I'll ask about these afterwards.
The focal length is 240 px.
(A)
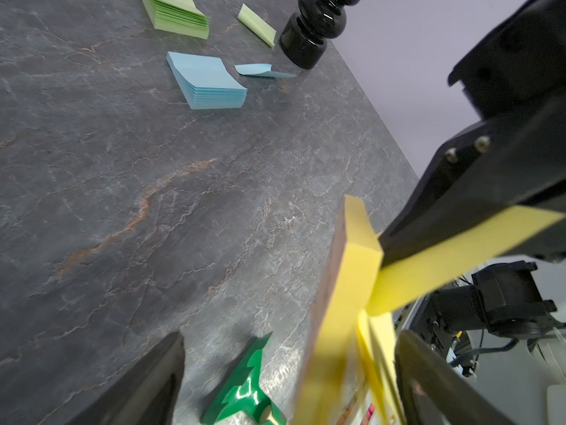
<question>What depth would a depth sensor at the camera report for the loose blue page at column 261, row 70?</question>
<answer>15.6 inches</answer>
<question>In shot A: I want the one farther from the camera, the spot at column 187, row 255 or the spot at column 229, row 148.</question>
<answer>the spot at column 229, row 148</answer>
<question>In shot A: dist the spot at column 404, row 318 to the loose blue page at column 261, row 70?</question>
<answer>17.1 inches</answer>
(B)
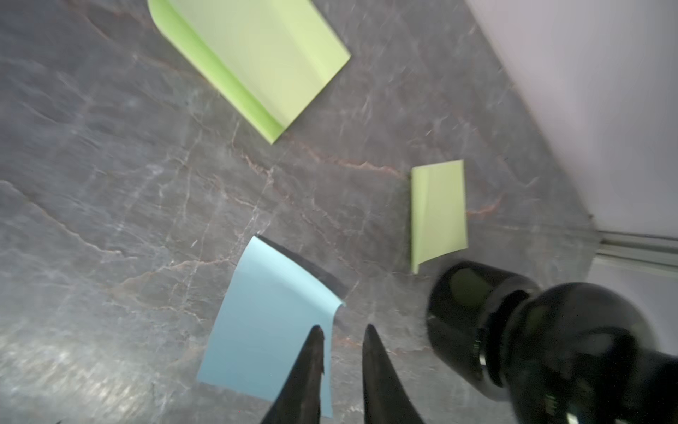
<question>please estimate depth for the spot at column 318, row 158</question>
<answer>6.4 inches</answer>
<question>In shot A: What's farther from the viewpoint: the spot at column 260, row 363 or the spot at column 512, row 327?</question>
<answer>the spot at column 512, row 327</answer>
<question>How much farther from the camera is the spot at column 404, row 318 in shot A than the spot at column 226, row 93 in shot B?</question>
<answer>8.8 inches</answer>
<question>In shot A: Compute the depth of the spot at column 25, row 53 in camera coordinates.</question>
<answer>8.7 inches</answer>
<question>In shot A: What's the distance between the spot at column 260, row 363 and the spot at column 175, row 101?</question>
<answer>11.3 inches</answer>
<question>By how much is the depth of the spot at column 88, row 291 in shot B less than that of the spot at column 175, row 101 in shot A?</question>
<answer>6.9 inches</answer>
